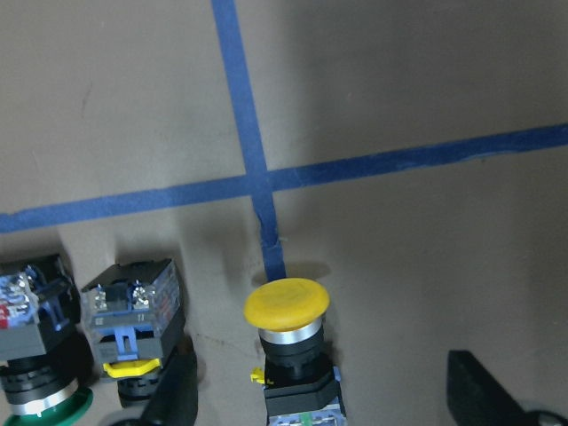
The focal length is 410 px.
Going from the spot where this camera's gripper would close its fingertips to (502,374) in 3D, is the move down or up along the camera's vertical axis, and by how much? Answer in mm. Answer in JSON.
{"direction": "down", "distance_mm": 26}

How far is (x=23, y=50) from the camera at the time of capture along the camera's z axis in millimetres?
182

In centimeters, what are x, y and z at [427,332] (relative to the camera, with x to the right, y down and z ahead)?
(7.2, 6.0, 20.9)

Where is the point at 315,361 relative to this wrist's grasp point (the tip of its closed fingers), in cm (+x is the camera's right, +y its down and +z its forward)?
(0.1, 0.9, 2.5)

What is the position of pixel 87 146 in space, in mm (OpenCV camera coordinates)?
(-92, -31, 190)

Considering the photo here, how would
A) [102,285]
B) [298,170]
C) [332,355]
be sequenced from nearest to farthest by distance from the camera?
1. [102,285]
2. [298,170]
3. [332,355]

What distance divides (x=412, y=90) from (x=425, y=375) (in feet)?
0.47

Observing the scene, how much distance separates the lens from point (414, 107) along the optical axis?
0.613 feet

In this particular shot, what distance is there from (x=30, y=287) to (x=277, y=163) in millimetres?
121

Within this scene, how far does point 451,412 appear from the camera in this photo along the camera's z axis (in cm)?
14.2

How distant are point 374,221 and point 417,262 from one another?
0.099 ft

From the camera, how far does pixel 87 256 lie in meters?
0.20

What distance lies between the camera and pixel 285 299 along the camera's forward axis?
181 mm

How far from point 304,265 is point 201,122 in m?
0.08

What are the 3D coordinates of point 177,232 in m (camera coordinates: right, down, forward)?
(-0.052, 0.009, 0.199)

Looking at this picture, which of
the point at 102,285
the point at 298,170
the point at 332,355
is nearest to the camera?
the point at 102,285

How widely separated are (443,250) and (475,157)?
4.7 cm

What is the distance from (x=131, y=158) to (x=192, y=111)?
0.118 feet

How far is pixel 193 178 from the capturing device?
0.19m

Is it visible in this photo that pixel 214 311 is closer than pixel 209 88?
No

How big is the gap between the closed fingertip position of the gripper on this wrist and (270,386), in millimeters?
38

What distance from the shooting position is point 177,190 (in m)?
0.19

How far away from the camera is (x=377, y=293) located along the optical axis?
0.20m

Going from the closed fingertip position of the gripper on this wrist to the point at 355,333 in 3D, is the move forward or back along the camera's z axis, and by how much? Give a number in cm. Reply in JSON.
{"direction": "forward", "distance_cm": 5.0}

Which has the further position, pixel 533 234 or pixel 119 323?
pixel 533 234

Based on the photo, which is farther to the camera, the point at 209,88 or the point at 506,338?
the point at 506,338

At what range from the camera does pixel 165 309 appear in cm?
18.4
